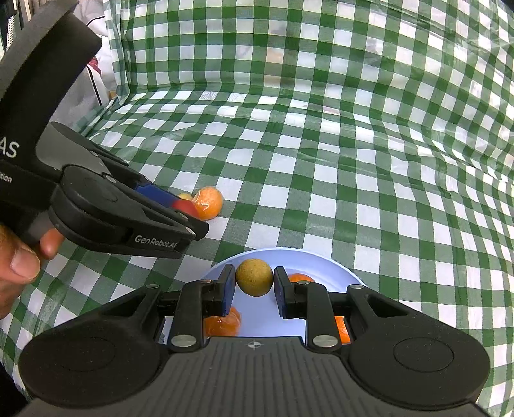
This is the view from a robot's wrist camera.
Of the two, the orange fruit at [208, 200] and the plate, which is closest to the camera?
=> The plate is closer to the camera.
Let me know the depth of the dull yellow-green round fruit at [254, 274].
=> 13.6 centimetres, roughly.
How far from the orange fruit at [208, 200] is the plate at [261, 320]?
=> Looks like 14.1 centimetres.
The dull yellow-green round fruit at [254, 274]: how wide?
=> Roughly 2.4 centimetres.
